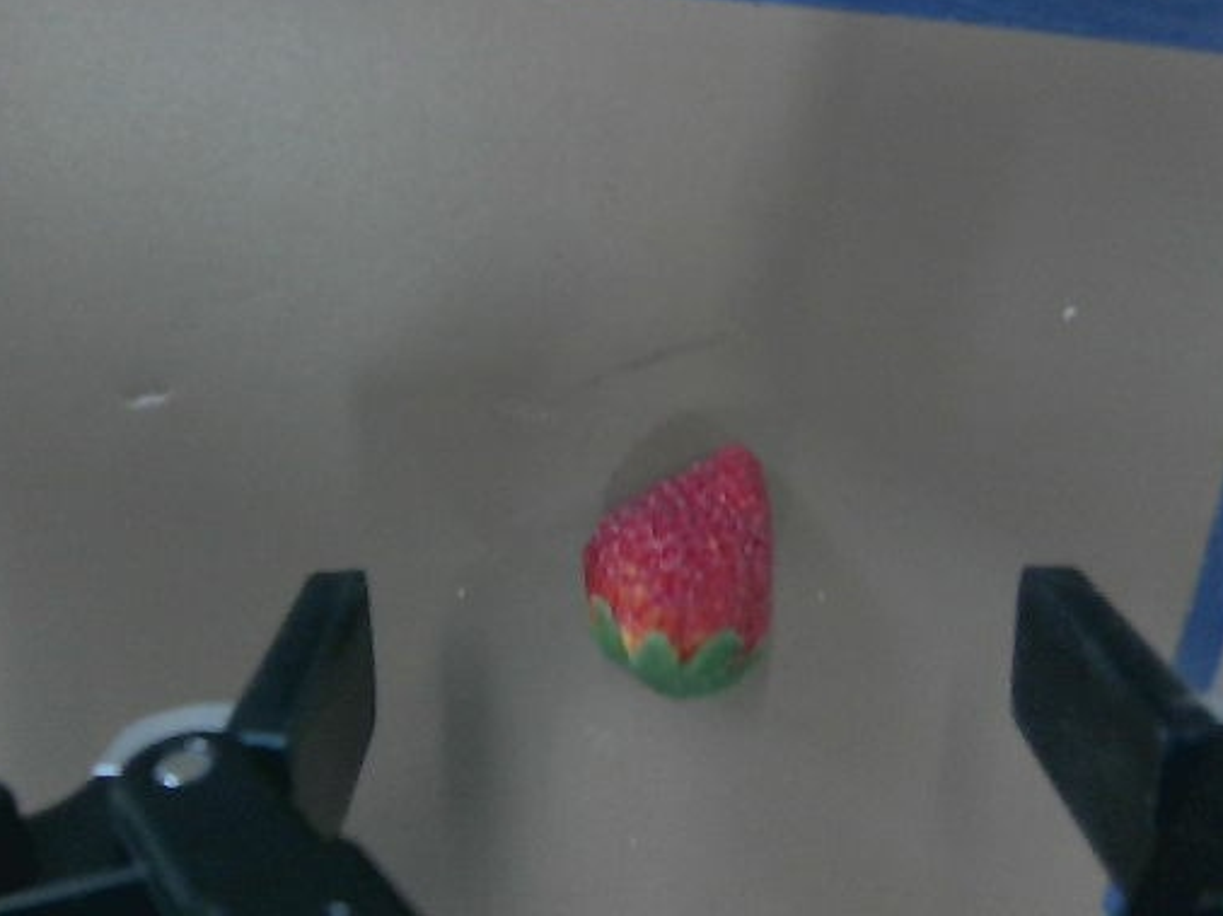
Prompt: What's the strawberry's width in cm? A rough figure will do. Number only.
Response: 3

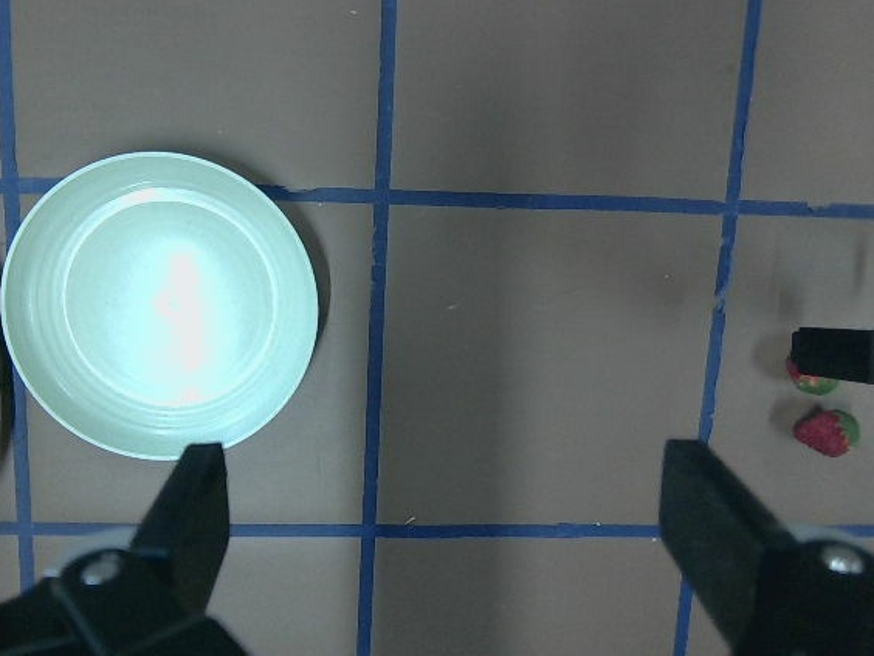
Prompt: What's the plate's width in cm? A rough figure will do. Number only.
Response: 19

